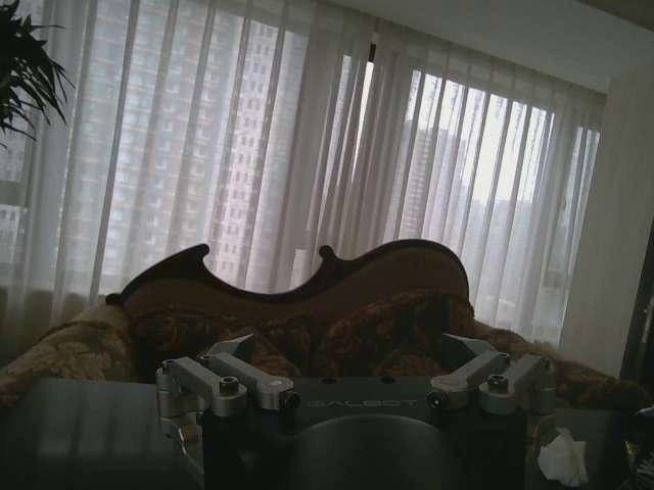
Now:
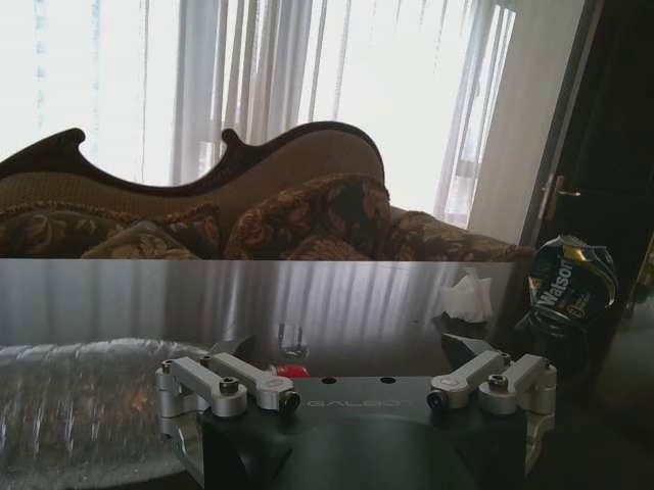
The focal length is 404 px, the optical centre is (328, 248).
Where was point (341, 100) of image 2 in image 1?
[426, 220]
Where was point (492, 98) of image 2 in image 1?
[579, 211]
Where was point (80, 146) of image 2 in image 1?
[204, 258]
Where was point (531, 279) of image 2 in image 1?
[628, 444]
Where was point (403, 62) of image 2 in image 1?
[485, 181]
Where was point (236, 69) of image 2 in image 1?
[333, 191]
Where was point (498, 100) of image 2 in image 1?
[585, 218]
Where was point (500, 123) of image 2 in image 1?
[589, 239]
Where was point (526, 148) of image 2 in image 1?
[621, 267]
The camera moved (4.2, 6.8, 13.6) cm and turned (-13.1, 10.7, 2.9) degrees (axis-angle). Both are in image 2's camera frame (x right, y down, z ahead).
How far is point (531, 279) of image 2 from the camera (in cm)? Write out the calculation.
Same point in image 1: (628, 444)
Lens distortion: small
With the camera's turn undone = (628, 444) rotated by (13.1, -10.7, -2.9) degrees = (514, 315)
Disparity in y = 315 − 279 = 36 px
Pixels from centre = 315 − 248 = 67 px
Depth = (focal length × move down − pixels from centre × move ahead) ÷ disparity = (404 × 6.8 − 67 × 13.6) ÷ 36 = (2747.2 − 911.2) ÷ 36 = 1836 ÷ 36 = 51.0 cm
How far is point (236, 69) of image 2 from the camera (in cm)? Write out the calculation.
Same point in image 1: (333, 191)
Lens distortion: small
With the camera's turn undone = (333, 191) rotated by (13.1, -10.7, -2.9) degrees = (249, 92)
Disparity in y = 92 − 69 = 23 px
Pixels from centre = 92 − 248 = -156 px
Depth = (focal length × move down − pixels from centre × move ahead) ÷ disparity = (404 × 6.8 − (-156) × 13.6) ÷ 23 = (2747.2 − (-2121.6)) ÷ 23 = 4868.8 ÷ 23 = 211.7 cm
